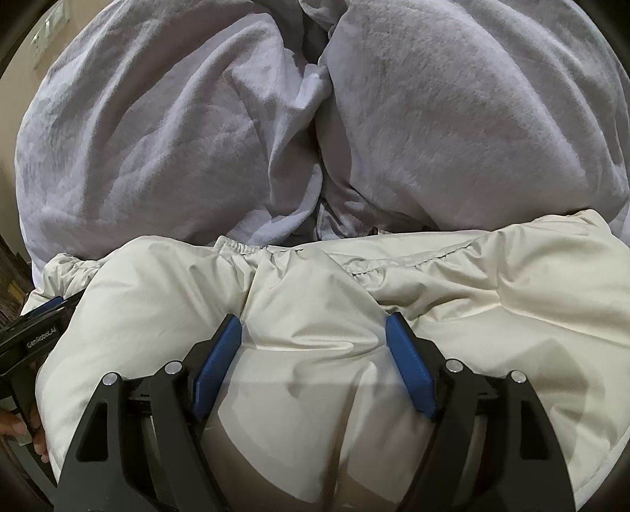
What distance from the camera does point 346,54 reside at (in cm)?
10.2

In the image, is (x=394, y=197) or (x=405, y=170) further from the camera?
(x=394, y=197)

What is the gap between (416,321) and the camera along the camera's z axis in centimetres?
11.6

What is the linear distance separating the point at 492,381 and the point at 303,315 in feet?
0.278

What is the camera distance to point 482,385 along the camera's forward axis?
6.0 centimetres

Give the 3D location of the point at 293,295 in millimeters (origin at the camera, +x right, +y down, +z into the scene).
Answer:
(-10, 19, 112)

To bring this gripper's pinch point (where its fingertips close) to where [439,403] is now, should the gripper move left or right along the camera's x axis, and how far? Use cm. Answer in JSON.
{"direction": "right", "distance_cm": 3.8}

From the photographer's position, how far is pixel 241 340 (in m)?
0.110

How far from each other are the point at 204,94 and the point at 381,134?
0.393ft

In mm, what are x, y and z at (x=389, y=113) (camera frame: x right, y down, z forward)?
(41, -78, 112)

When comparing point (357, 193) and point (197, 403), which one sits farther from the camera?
point (357, 193)

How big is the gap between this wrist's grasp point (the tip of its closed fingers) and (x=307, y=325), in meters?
0.027

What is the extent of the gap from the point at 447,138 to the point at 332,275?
0.309ft

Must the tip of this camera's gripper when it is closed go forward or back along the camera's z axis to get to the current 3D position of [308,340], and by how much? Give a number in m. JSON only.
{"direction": "back", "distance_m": 0.027}

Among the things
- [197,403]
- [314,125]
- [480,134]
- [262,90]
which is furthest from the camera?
[314,125]

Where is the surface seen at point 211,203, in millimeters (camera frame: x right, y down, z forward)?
(-76, -39, 166)

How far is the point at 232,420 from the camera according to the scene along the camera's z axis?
7.1 cm

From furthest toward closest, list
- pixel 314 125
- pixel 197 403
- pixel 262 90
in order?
pixel 314 125, pixel 262 90, pixel 197 403

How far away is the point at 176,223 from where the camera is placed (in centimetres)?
16.6

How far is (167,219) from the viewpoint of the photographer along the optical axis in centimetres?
16.2

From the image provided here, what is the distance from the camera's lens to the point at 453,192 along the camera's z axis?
0.123 metres

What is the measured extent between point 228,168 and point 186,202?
0.132 ft

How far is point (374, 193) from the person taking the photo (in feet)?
0.517

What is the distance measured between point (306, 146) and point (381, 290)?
0.112m

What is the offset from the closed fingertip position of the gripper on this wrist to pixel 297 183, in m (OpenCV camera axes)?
(-0.014, -0.089, 0.044)

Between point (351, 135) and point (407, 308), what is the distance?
0.109m

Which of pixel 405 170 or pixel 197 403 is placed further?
pixel 405 170
